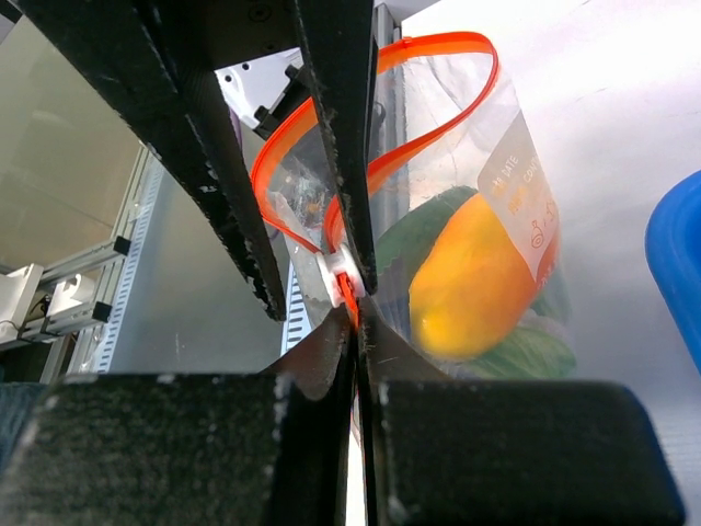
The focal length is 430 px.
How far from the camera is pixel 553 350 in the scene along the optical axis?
247 millimetres

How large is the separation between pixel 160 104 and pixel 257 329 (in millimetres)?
430

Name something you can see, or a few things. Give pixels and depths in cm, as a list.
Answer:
- orange-yellow pepper (482, 274): 20.3 cm
- zipper (439, 49): 23.1 cm
- green chili (433, 224): 20.8 cm

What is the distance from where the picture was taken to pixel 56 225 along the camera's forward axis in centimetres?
134.9

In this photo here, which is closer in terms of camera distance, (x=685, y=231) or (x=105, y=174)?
(x=685, y=231)

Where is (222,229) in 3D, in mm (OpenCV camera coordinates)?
(-35, -10, 114)

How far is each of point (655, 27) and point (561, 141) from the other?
135 mm

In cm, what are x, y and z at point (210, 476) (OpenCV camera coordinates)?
(-1.0, 1.5, 3.0)

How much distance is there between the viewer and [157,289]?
648mm

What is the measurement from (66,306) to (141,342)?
262 mm

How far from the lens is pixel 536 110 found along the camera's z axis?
0.42m

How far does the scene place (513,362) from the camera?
0.22m

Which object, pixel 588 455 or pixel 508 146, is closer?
pixel 588 455

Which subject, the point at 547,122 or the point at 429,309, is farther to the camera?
the point at 547,122

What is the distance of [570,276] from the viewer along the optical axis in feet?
1.12

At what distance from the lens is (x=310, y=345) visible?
0.353 ft

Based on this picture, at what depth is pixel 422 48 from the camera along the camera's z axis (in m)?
0.23

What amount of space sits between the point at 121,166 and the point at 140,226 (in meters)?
0.90
